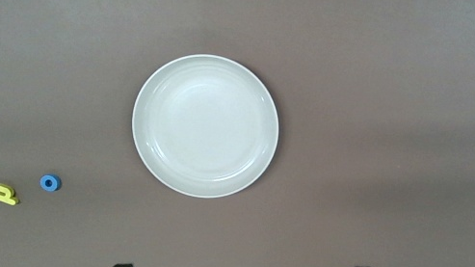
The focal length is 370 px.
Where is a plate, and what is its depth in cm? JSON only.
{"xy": [204, 114], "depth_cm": 52.4}
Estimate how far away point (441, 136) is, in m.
0.535
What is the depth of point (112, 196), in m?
0.559
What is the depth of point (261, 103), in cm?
51.1
